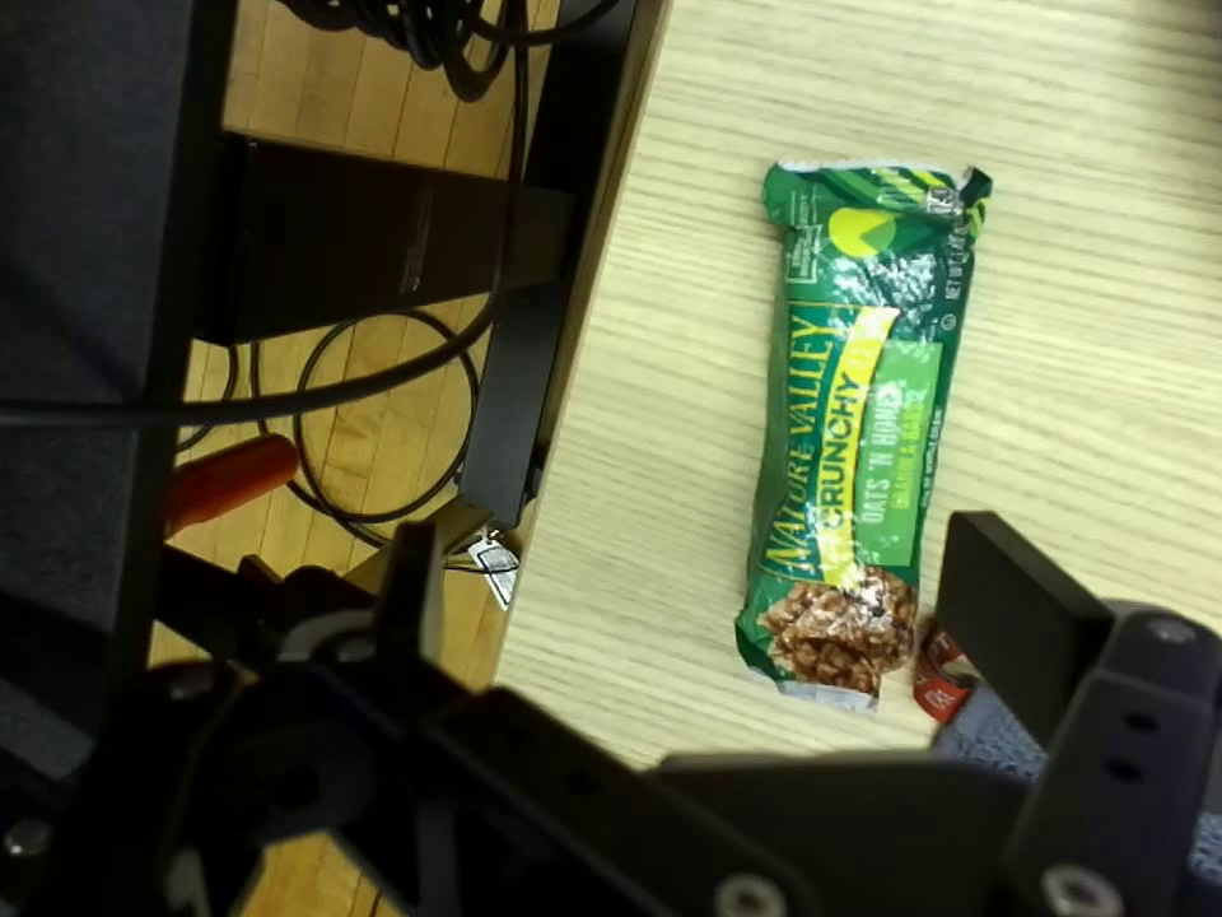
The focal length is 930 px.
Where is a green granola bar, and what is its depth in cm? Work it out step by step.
Position in the image: (880, 220)
Endpoints: (843, 705), (878, 166)
Span in pixels = sqrt((878 - 843)^2 + (705 - 166)^2) = 540 px
Actual span: about 13.0 cm
Distance from the camera = focal length * actual span / span in pixels = 930 * 13.0 / 540 = 22.4 cm
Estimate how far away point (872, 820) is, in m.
0.09
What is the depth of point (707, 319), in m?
0.24
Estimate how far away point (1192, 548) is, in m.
0.22
